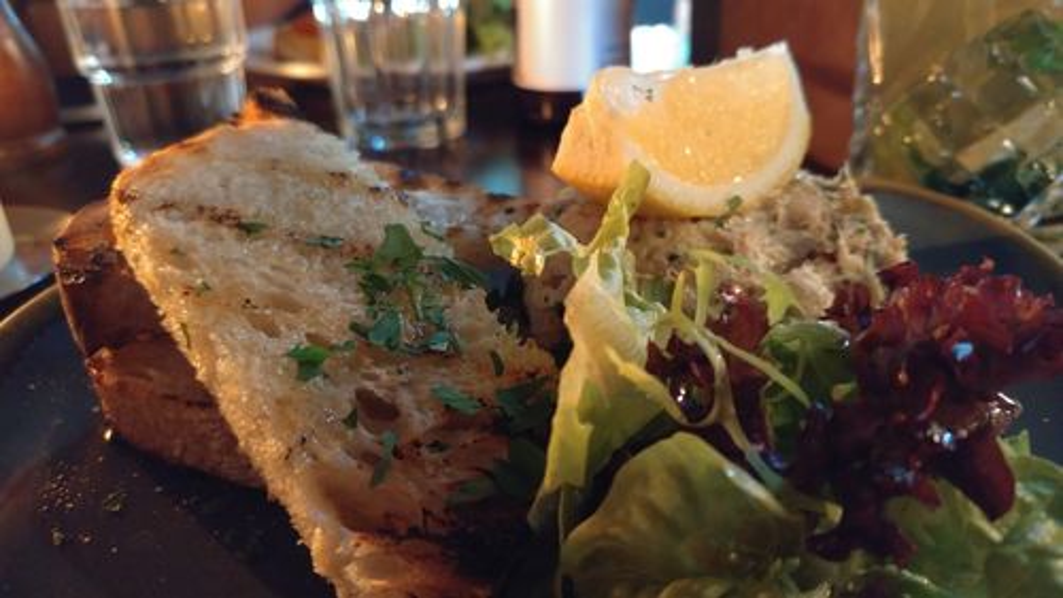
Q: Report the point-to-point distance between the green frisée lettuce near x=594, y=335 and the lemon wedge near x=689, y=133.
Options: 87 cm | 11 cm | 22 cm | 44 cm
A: 11 cm
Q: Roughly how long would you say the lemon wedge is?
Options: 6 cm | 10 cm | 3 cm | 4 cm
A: 6 cm
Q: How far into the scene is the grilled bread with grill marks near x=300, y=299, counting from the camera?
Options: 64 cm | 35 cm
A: 35 cm
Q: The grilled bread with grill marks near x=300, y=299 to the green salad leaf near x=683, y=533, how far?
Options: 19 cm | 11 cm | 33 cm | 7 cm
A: 11 cm
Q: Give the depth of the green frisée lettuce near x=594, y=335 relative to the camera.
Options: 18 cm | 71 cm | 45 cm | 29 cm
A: 29 cm
